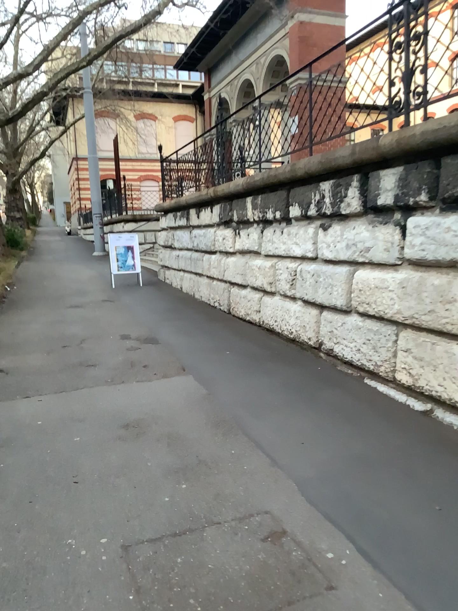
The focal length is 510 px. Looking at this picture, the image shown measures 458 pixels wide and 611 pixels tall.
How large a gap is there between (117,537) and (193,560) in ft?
1.31

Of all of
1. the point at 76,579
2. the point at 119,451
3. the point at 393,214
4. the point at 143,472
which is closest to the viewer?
the point at 76,579

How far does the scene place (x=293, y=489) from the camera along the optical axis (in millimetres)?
2701

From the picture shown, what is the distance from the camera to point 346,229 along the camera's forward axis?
468 cm

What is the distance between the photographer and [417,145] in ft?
12.0

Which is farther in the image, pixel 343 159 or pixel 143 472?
pixel 343 159

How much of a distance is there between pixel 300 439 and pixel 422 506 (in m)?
0.95

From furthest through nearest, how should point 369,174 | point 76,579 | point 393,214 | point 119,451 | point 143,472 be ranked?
point 369,174
point 393,214
point 119,451
point 143,472
point 76,579

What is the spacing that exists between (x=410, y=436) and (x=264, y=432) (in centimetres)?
95

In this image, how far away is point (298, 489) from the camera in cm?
270

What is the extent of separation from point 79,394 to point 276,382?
1694 mm

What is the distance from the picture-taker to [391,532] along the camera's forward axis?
2293 mm

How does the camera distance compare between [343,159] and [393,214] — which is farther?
[343,159]

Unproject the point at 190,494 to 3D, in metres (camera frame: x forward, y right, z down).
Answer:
(2.68, -0.20, 1.03)

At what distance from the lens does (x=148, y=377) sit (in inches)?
184

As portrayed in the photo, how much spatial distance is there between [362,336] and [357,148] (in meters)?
1.62

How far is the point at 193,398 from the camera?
4.12 meters

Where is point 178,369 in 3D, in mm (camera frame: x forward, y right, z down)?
(4891, -473, 686)

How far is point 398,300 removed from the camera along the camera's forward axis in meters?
3.97

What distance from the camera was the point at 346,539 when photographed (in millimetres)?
2258

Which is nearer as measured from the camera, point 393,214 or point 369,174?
point 393,214

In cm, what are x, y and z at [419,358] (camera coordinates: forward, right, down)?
(375, 142, 44)

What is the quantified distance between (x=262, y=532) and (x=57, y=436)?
1693mm
